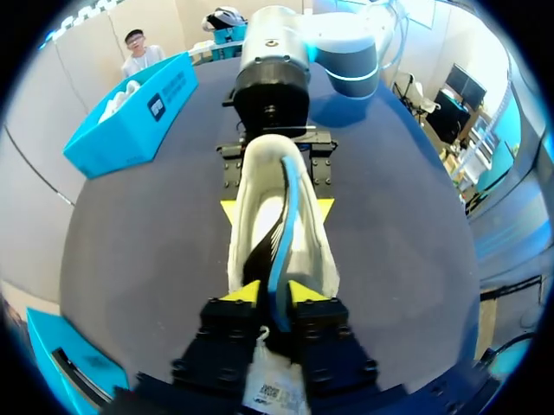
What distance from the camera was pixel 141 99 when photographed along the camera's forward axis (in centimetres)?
23.6

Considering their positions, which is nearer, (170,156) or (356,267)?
(356,267)

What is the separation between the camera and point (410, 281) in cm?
18.7

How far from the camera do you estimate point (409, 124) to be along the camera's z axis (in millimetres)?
334

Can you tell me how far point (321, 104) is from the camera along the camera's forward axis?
0.359 metres

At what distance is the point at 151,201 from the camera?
0.265m

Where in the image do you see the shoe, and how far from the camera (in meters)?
(252,217), 0.162 meters

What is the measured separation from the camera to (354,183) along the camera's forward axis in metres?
0.258

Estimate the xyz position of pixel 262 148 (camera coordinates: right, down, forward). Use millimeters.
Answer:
(-9, -47, 129)

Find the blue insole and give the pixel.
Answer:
[287, 232]

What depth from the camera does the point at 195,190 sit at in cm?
26.8

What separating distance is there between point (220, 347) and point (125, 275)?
0.269 m

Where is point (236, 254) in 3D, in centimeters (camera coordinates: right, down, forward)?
(-2.9, 3.2, 13.1)

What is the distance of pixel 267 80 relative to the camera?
115mm

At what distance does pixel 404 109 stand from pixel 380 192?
358 millimetres

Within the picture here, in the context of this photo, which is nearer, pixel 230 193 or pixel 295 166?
pixel 295 166

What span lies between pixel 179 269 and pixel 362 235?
24.8 cm

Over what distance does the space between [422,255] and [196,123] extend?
1.639 feet

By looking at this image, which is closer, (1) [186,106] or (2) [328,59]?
(2) [328,59]
